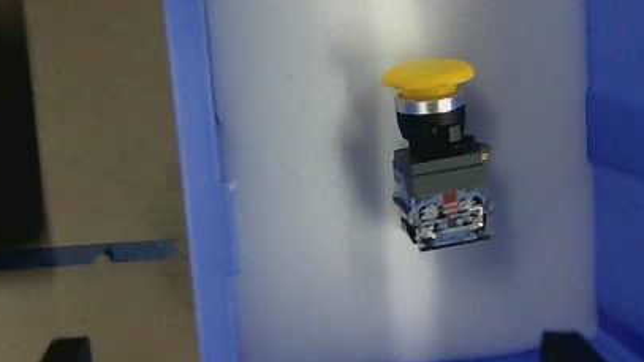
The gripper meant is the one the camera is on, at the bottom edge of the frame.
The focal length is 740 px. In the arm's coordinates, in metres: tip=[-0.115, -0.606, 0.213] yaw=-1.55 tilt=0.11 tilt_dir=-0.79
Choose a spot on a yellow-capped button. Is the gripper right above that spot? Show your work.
Yellow-capped button: pixel (421, 79)
Where the gripper would land: (254, 200)
Offset right in the image ≈ 0.069 m
Offset up in the image ≈ 0.055 m
Image right, in the arm's axes = (cos(yaw), sin(yaw)) = (cos(-1.55), sin(-1.55)) = (0.021, -1.000)
Image up, in the arm's axes = (-sin(yaw), cos(yaw)) = (1.000, 0.021)
Move = offset right × image right + offset up × image up = 0.069 × (0.021, -1.000) + 0.055 × (1.000, 0.021) = (0.056, -0.068) m
Goal = tip + move = (-0.115, -0.606) + (0.056, -0.068) = (-0.059, -0.674) m
Length of the move = √(0.056² + (-0.068)²) = 0.088 m
Lined up (within 0.02 m)? 0.088 ≥ 0.02, so no
